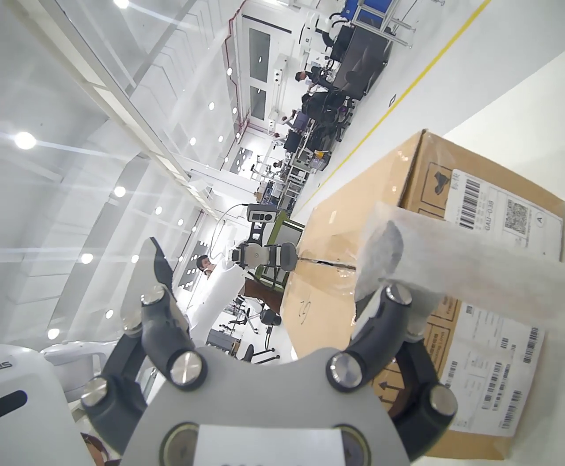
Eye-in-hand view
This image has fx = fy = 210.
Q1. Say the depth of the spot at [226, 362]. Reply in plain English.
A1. Somewhere near 6.1 cm.

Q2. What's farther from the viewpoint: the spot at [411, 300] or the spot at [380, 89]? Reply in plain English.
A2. It's the spot at [380, 89].

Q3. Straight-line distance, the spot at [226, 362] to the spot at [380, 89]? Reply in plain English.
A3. Looks like 387.1 cm.

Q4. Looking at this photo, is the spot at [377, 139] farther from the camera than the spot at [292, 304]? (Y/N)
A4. Y

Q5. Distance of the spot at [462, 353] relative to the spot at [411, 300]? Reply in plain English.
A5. Roughly 13.2 cm.

